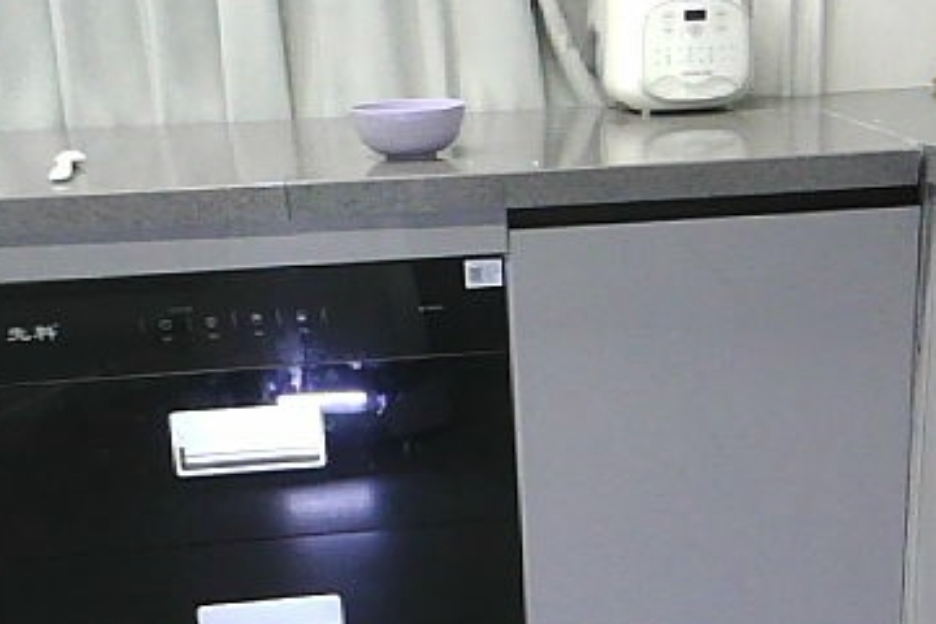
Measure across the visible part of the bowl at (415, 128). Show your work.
Actual span ≈ 11.1 cm
Endpoints: (357, 128), (458, 128)
Apparent span = 458 − 357 = 101 px
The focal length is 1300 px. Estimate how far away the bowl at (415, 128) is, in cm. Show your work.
Depth = focal length × actual span / apparent span = 1300 × 11.1 / 101 = 142.9 cm
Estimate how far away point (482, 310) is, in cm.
142.1
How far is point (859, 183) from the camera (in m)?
1.401
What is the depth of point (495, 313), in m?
1.423
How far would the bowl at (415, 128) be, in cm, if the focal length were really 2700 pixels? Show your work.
Depth = focal length × actual span / apparent span = 2700 × 11.1 / 101 = 296.7 cm
